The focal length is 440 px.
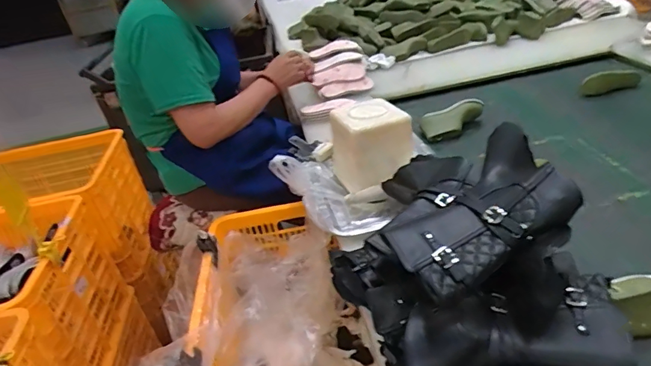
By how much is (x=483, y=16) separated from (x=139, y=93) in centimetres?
141.7

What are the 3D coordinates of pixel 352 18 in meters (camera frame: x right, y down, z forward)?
(0.116, -0.696, 1.878)

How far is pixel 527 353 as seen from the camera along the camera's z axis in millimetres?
474

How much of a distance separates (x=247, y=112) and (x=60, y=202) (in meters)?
0.57

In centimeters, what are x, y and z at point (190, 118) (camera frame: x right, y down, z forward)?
(-31.6, -15.1, 103.8)

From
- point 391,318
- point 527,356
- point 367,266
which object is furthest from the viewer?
point 367,266

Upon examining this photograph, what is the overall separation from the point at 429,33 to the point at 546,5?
0.60 meters

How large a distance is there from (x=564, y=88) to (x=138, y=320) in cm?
149.7

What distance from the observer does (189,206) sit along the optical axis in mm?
1280

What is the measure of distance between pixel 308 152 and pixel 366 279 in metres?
0.46

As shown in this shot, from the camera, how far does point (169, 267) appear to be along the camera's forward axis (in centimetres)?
169.3

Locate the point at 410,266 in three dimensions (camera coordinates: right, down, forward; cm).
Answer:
(9.4, 9.4, 49.5)

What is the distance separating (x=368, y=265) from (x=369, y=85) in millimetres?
879

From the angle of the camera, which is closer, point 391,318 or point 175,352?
point 391,318

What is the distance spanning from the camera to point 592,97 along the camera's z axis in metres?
1.29

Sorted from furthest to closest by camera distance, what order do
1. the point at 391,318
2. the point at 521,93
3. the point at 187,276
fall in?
the point at 521,93 > the point at 187,276 > the point at 391,318

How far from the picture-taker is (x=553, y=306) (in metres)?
0.50

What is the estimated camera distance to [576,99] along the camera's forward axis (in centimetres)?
129.0

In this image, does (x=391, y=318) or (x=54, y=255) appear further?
(x=54, y=255)

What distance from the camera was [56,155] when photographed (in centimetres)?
147.2

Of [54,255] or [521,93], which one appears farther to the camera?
[521,93]

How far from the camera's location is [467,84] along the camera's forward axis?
1475 mm

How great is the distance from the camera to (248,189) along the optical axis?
122.9 cm
